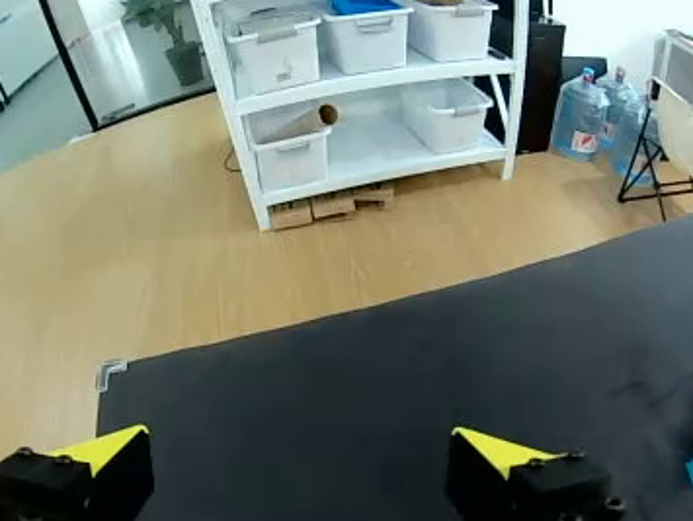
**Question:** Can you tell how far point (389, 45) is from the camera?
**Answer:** Approx. 1.26 metres.

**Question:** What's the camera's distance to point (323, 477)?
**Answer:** Approx. 0.31 metres.

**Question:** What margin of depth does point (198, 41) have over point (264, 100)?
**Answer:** Approx. 1.14 metres.

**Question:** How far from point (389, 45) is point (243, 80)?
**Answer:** Approx. 0.52 metres.

